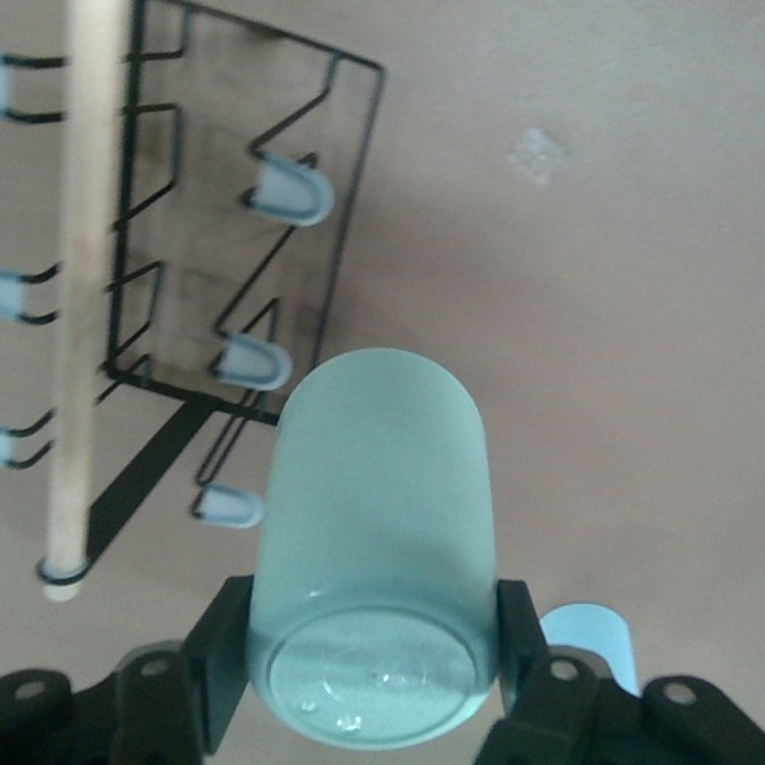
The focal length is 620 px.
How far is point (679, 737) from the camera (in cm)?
9.5
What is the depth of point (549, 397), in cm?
40.1
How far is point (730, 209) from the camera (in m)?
0.345
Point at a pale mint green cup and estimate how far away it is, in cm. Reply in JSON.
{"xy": [373, 638], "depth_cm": 12.2}
